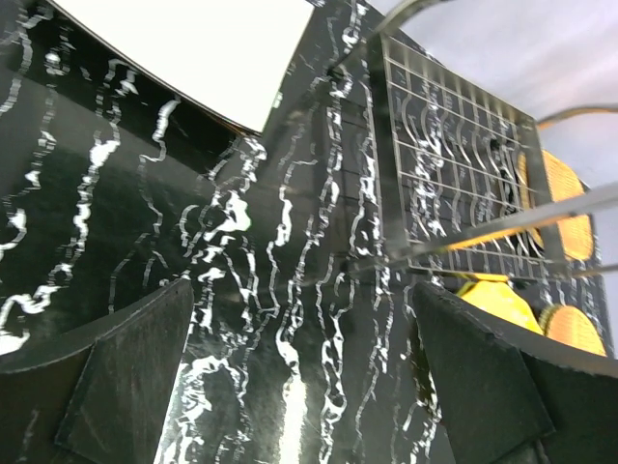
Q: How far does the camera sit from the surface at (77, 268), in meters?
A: around 0.280 m
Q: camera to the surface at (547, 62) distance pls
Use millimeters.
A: around 624 mm
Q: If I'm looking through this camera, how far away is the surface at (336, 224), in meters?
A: around 0.434 m
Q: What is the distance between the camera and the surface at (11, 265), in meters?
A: around 0.259 m
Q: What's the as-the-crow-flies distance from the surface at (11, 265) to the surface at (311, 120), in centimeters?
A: around 32.5 cm
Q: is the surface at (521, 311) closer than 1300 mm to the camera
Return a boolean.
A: true
